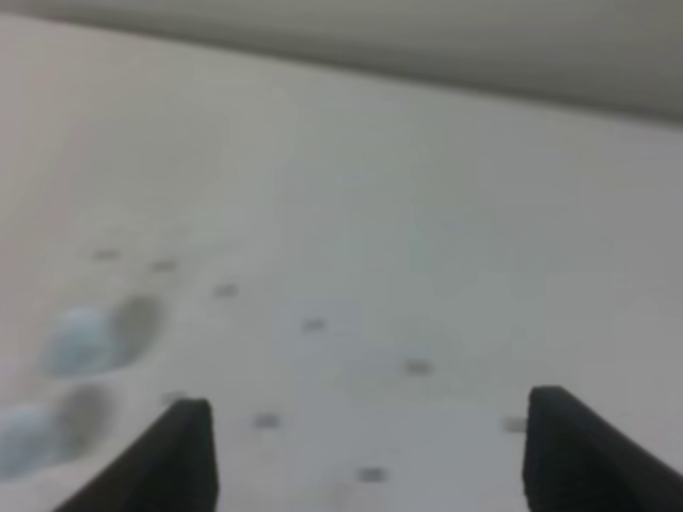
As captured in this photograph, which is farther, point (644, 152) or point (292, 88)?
point (292, 88)

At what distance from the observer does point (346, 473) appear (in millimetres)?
418

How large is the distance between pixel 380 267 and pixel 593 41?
0.720ft

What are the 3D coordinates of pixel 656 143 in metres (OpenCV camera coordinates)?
(0.199, -0.074, 0.408)

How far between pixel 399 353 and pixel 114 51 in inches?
18.26

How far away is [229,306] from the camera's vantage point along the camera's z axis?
495mm

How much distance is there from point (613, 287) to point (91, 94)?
1.749 feet

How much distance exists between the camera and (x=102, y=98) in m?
0.654

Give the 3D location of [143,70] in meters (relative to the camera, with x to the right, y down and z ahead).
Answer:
(-0.195, -0.189, 0.645)

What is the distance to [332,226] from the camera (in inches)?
19.16

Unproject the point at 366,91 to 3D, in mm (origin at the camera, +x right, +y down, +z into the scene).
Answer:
(22, -137, 522)

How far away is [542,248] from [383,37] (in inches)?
9.80

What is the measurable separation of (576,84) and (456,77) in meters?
0.100

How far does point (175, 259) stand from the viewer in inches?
20.99

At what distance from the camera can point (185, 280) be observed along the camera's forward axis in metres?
0.521

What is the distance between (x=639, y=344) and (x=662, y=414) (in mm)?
41

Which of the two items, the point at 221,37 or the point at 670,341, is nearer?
the point at 670,341

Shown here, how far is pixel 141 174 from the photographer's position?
588mm

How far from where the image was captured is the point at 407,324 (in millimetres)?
433

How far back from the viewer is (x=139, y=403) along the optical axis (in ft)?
1.618

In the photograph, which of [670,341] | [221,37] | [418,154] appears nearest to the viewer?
[670,341]

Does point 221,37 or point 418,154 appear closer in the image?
point 418,154

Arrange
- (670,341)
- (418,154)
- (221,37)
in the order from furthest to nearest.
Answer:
(221,37), (418,154), (670,341)
